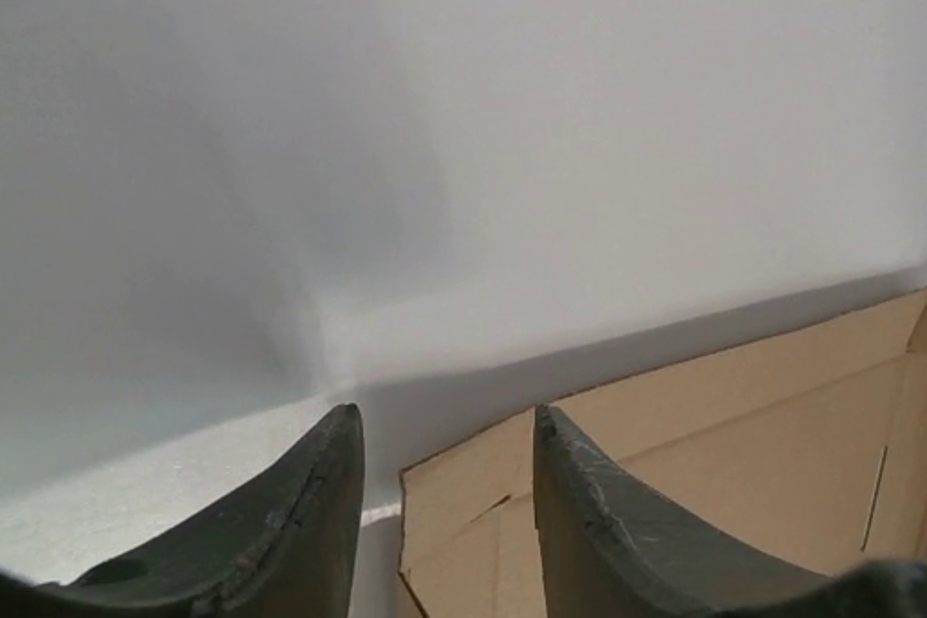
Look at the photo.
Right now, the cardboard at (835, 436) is 7.8 inches from the gripper tips.
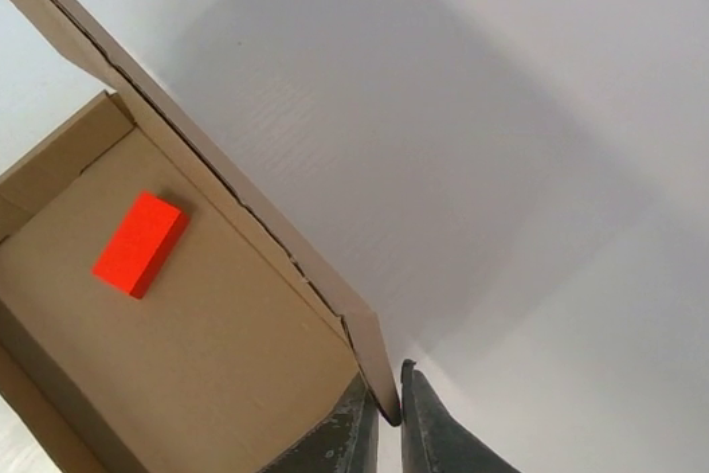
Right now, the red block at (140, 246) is 7.7 inches from the gripper tips.
